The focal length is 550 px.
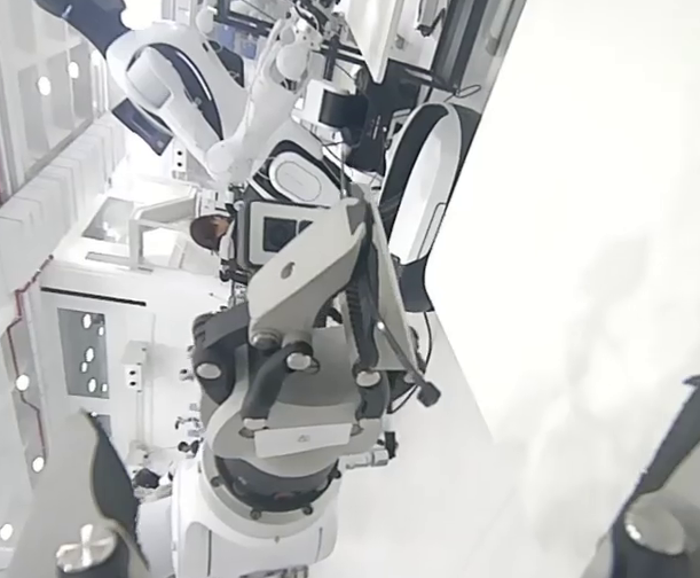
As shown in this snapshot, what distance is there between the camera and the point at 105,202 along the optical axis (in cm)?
595.3

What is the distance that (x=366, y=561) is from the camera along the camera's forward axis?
2689mm

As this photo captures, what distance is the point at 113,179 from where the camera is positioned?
608.2 cm

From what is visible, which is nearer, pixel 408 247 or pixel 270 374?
pixel 270 374

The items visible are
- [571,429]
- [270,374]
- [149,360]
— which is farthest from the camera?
[149,360]

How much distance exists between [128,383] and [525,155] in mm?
5856

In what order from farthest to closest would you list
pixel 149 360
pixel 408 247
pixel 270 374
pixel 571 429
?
pixel 149 360 > pixel 408 247 > pixel 571 429 > pixel 270 374

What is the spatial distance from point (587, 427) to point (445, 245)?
28.8 centimetres

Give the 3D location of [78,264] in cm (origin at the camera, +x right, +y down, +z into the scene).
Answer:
(-268.7, -19.0, 547.7)

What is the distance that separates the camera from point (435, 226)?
1.735 meters

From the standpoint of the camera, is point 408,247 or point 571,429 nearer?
point 571,429

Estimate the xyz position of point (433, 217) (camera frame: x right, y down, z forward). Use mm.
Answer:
(288, -211, 1725)

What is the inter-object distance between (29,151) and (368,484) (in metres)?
5.197

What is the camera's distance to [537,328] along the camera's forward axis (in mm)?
353

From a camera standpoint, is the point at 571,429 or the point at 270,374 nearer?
the point at 270,374

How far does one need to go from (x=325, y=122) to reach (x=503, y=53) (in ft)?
3.488

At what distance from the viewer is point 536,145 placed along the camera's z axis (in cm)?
40.6

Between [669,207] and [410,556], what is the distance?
2306mm

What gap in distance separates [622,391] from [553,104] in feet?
0.732

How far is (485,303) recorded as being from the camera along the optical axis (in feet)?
1.429

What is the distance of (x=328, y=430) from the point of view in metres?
0.207

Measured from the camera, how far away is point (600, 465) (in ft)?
0.872

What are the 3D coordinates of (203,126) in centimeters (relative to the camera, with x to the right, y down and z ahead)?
(-37.6, -41.2, 150.9)
